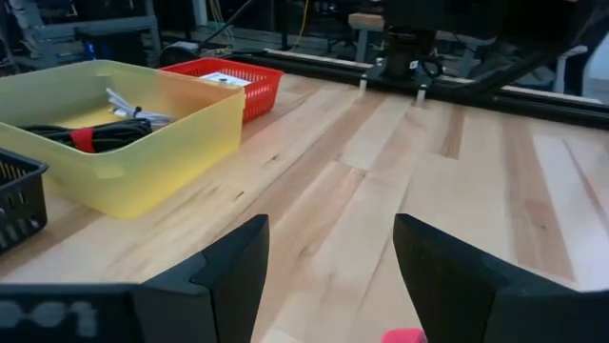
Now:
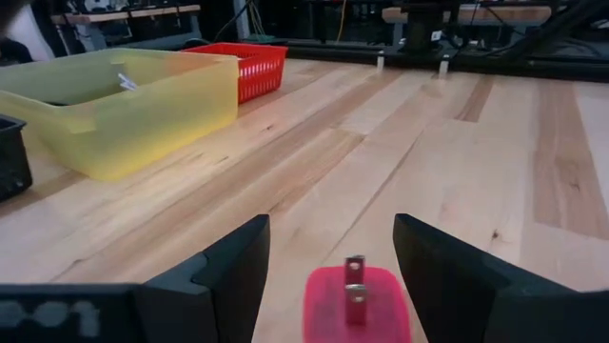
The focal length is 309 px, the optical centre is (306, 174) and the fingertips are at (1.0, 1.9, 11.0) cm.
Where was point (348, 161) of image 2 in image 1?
[357, 199]
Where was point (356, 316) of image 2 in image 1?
out of view
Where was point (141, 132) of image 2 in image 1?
[160, 171]
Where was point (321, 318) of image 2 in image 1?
out of view
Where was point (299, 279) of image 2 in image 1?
[340, 326]
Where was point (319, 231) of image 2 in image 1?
[348, 275]
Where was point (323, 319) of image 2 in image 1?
out of view
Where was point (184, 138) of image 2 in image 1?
[194, 169]
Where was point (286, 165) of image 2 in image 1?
[303, 203]
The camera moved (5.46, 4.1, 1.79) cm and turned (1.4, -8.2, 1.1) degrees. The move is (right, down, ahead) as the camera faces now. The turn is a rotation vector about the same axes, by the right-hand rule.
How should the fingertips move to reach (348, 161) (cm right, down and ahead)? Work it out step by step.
Match in image 1: (357, 199)
Lens distortion: small
Without the rotation = (357, 199) rotated by (-1.4, 8.2, -1.1) degrees = (405, 206)
Disparity in x = 405 - 348 = 57 px
Pixels from centre = 405 - 306 = 99 px
Depth = (focal length * move right - pixels from centre * move ahead) / disparity = (309 * 5.46 - 99 * 1.79) / 57 = (1687.14 - 177.21) / 57 = 1509.93 / 57 = 26.5 cm
Right of the camera = (x - centre x) * depth / focal length = (348 - 306) * 26.5 / 309 = 3.6 cm
Down from the camera = (y - centre y) * depth / focal length = (161 - 174) * 26.5 / 309 = -1.1 cm
From the fingertips = (right, down, depth) - fingertips = (3.6, -1.1, 26.5) - (1.0, 1.9, 11.0) = (2.6, -3.0, 15.5) cm
Would the fingertips close on that exact spot? no
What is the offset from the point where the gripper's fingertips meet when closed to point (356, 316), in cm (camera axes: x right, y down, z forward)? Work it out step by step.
Match in image 1: out of view, so can't triangulate
Estimated depth: about 9.5 cm
Right of the camera = (x - centre x) * depth / focal length = (356 - 306) * 9.5 / 309 = 1.5 cm
Down from the camera = (y - centre y) * depth / focal length = (316 - 174) * 9.5 / 309 = 4.4 cm
From the fingertips = (right, down, depth) - fingertips = (1.5, 4.4, 9.5) - (1.0, 1.9, 11.0) = (0.5, 2.5, -1.5) cm
Would the fingertips close on that exact spot? no
